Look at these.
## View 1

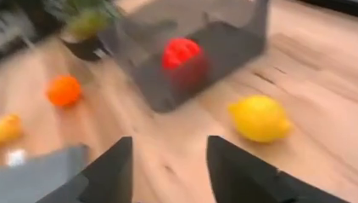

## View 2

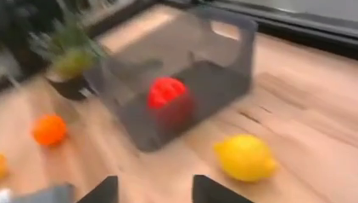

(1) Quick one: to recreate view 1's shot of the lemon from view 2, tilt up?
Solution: no
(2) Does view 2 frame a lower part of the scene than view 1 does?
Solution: no
